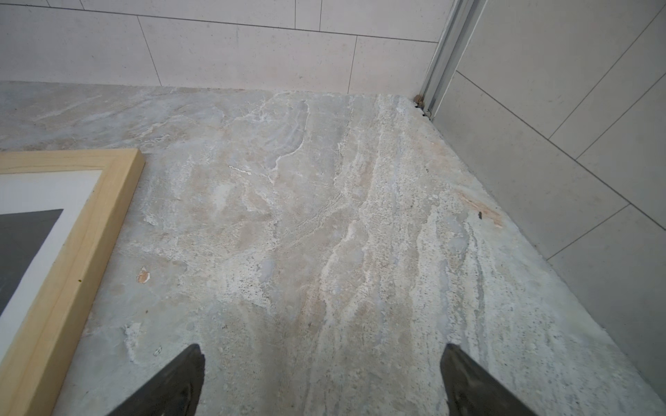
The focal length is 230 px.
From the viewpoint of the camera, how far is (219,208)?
213 mm

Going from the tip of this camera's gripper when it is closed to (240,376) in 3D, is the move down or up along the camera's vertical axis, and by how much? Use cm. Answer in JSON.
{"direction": "down", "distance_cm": 3.3}

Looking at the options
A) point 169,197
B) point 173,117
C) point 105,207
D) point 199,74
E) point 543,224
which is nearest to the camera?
point 105,207

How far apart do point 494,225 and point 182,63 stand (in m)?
0.463

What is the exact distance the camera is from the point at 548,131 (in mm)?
248

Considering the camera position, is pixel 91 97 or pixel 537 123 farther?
pixel 91 97

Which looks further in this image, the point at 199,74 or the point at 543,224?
the point at 199,74

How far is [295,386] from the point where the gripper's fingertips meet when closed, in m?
0.059

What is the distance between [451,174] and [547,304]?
16.0 centimetres

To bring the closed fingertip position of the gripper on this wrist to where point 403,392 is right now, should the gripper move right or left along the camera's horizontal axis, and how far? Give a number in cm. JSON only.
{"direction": "right", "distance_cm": 5.1}

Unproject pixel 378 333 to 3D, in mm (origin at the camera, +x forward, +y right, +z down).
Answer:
(160, 39, 70)

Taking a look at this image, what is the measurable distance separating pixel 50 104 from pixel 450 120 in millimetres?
547

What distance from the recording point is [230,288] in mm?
169

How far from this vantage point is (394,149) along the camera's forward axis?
31.2 cm

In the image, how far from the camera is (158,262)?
0.176 m

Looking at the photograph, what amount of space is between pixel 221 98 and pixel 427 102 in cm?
34.3

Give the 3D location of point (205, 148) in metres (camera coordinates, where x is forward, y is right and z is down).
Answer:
(0.265, -0.132, -0.080)

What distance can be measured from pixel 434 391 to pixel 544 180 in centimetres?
24.9

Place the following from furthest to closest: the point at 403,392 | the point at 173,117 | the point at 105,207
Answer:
the point at 173,117
the point at 105,207
the point at 403,392

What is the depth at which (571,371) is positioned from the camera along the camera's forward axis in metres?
0.158

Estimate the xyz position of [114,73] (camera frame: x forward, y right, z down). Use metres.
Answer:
(0.346, -0.306, -0.211)

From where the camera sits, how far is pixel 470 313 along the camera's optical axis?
0.176 metres

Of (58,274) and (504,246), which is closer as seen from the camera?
(58,274)

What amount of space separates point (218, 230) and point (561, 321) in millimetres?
283

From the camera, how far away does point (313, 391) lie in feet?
0.448

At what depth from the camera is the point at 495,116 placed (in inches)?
11.86

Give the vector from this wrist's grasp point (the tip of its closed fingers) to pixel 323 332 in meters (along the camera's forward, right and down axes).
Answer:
(0.063, 0.002, 0.018)
